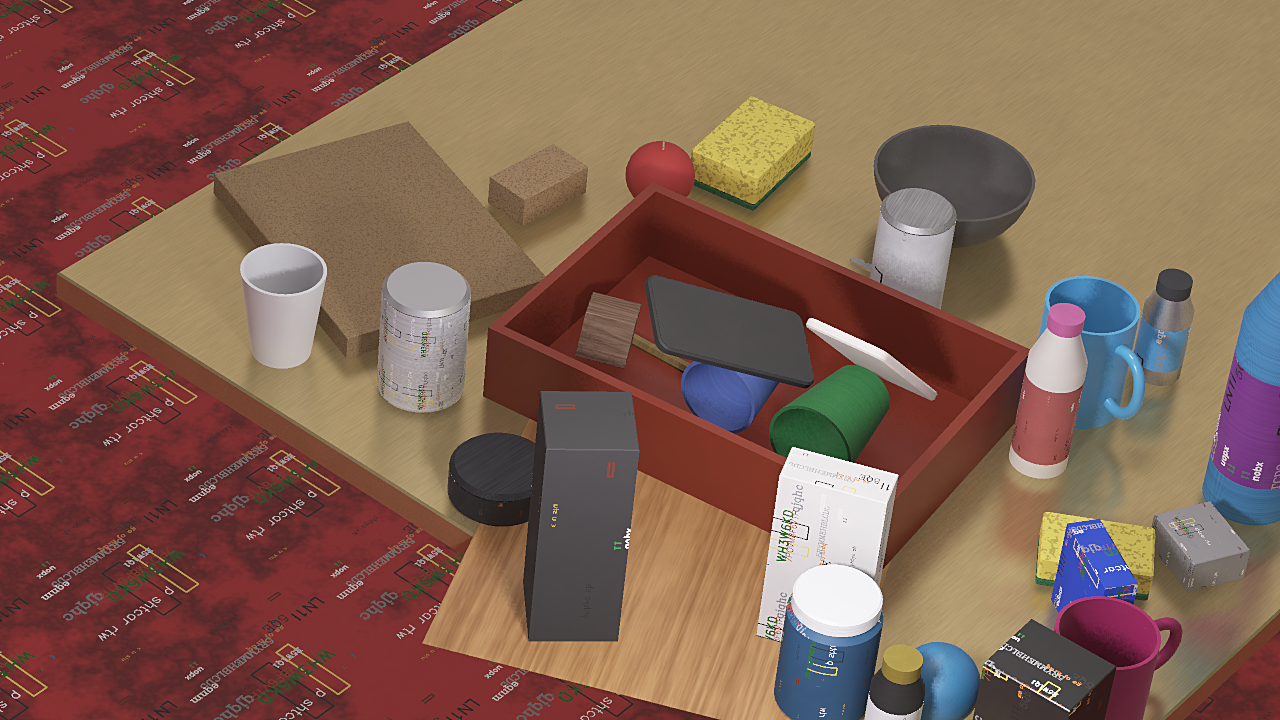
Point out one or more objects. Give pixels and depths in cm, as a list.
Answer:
- bottle (897, 686): 281.4 cm
- cup (282, 302): 311.3 cm

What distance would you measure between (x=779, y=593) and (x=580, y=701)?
109.6cm

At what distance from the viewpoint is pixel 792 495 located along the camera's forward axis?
112.78 inches

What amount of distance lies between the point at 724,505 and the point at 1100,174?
62.7cm

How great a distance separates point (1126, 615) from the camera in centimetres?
292.2

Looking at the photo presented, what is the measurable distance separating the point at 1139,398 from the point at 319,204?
74.5 cm

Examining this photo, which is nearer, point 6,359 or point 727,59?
point 727,59

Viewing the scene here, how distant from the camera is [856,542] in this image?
287.3 cm

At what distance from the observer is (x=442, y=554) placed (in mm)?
4157

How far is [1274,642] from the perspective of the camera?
416.2cm

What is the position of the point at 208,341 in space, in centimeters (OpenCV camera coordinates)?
(-36.9, -1.6, 319.0)

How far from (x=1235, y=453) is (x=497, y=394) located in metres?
0.618

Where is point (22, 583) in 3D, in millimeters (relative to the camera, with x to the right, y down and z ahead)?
(-672, 243, 4063)

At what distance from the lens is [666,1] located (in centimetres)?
365.7

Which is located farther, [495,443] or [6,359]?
[6,359]

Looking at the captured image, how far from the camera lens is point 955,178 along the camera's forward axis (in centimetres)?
344.0

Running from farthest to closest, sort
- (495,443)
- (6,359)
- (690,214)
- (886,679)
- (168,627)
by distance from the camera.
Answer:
1. (6,359)
2. (168,627)
3. (690,214)
4. (495,443)
5. (886,679)

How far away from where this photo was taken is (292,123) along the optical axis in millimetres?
4765
